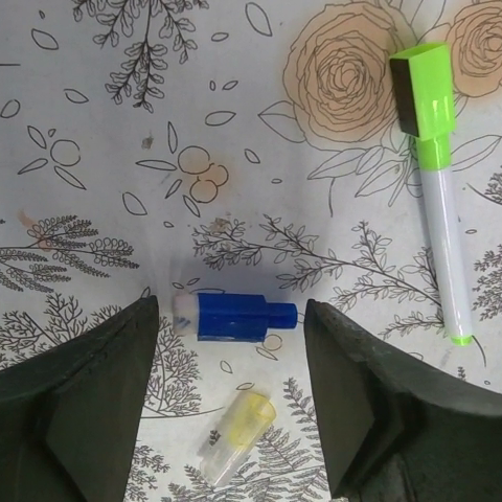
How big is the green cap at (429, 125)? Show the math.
Real size ≈ 3.6 cm
Edges: (417, 46), (436, 170)
Size in pixels = √((436 - 417)² + (170 - 46)²) = 125 px
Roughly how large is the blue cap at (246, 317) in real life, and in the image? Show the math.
Real size ≈ 3.3 cm
Edges: (199, 316), (297, 319)
Size in pixels = √((297 - 199)² + (319 - 316)²) = 98 px
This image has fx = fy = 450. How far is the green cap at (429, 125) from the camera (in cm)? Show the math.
Depth = focal length · real size / size in pixels = 450 · 3.6 / 125 = 13.0 cm
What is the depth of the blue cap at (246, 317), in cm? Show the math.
Depth = focal length · real size / size in pixels = 450 · 3.3 / 98 = 15.2 cm
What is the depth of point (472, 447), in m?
0.049
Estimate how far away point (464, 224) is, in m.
0.155
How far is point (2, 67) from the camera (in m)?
0.117
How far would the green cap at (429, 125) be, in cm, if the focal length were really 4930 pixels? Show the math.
Depth = focal length · real size / size in pixels = 4930 · 3.6 / 125 = 142.0 cm
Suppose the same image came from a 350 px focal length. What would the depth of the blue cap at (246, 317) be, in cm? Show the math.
Depth = focal length · real size / size in pixels = 350 · 3.3 / 98 = 11.8 cm
